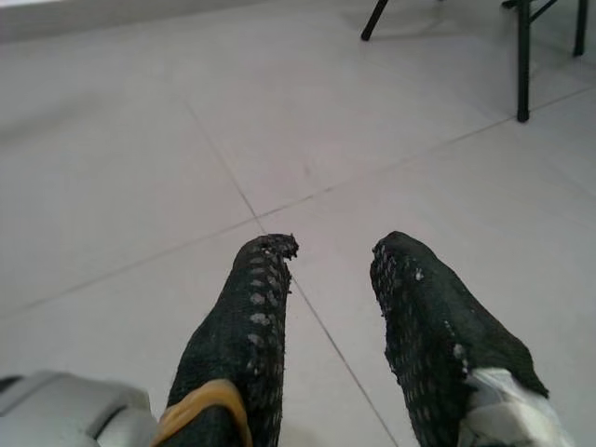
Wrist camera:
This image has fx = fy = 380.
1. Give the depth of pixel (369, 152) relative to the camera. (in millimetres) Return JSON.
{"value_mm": 757}
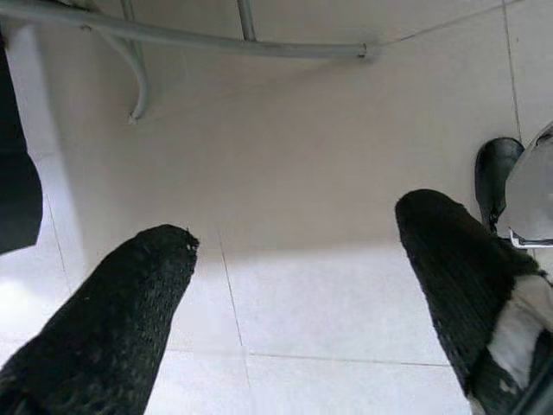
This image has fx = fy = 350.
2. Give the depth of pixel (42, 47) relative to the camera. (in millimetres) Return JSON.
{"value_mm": 1013}
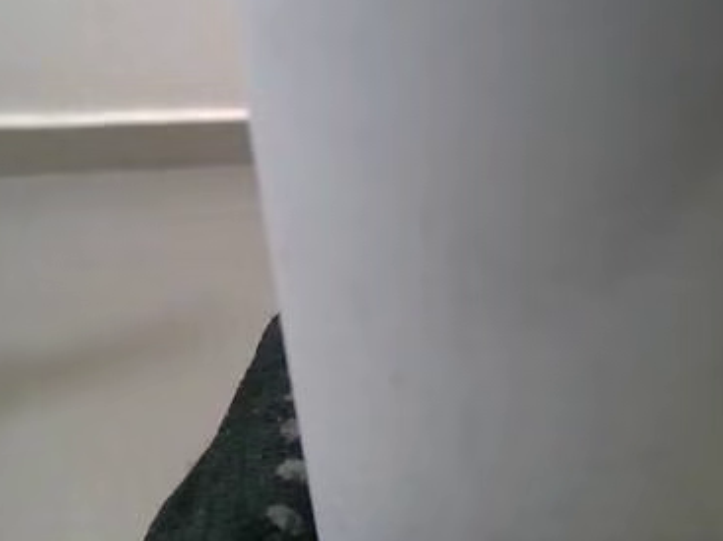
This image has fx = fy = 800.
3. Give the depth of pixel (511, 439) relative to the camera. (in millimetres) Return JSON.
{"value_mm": 53}
